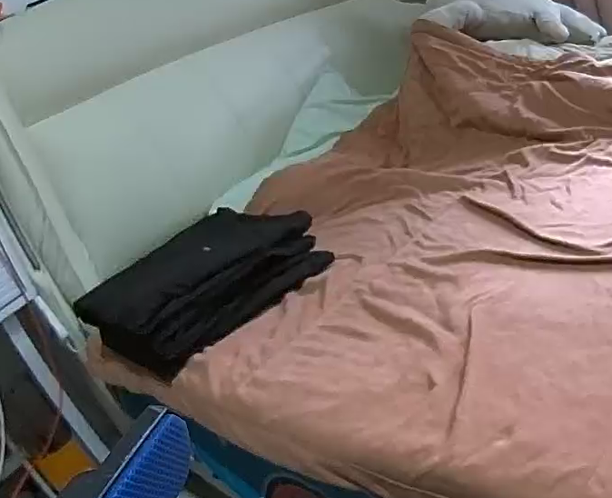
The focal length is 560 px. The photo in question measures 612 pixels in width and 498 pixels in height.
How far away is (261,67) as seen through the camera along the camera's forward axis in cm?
142.6

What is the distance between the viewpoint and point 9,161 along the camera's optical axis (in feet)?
3.15

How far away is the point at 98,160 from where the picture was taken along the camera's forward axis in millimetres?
1163

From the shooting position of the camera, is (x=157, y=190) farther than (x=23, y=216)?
Yes

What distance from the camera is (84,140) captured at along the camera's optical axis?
3.756 ft

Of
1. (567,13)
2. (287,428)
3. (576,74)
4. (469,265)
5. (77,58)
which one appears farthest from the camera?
(567,13)

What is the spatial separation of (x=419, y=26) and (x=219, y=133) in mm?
551

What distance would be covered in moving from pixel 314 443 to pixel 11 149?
32.74 inches

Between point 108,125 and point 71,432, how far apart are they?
64.1 cm

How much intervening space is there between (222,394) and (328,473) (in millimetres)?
171

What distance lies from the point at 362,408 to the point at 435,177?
0.56 metres

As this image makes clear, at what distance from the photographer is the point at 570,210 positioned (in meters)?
0.65

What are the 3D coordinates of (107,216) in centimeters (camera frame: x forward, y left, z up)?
(117.7, 43.7, 6.9)

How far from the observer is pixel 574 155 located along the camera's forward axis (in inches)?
31.99

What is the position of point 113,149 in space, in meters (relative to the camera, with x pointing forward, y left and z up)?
(1.183, 0.433, 0.215)

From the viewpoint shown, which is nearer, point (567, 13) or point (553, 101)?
point (553, 101)

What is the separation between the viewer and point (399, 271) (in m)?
0.69

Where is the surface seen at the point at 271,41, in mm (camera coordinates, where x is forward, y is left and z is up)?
(1461, 109, 559)

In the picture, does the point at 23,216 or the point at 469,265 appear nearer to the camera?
the point at 469,265

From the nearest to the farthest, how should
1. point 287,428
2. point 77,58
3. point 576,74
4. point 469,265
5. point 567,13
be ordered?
1. point 287,428
2. point 469,265
3. point 576,74
4. point 77,58
5. point 567,13

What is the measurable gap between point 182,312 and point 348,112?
0.87 m

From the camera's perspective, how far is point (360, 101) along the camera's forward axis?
4.751 ft

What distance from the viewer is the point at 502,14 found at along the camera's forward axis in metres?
1.31
